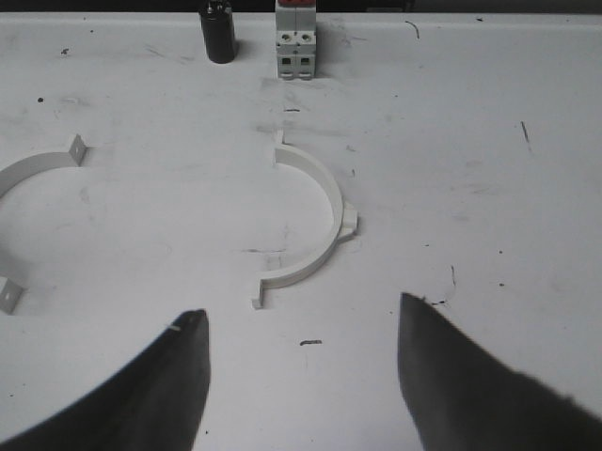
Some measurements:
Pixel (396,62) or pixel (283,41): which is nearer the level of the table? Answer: pixel (396,62)
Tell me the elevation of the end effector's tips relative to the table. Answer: 20.9 cm
